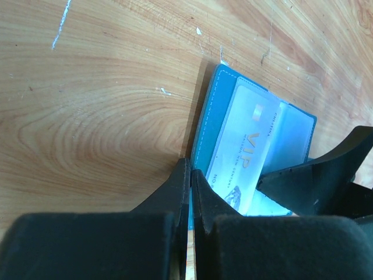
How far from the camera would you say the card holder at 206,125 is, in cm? ~15.0 cm.
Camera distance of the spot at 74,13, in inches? ~3.9 in.
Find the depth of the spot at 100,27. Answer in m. ~0.107 m.
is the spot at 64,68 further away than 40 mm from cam Yep.
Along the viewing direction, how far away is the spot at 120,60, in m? ~0.116 m.
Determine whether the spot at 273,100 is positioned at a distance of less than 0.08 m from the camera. Nope.
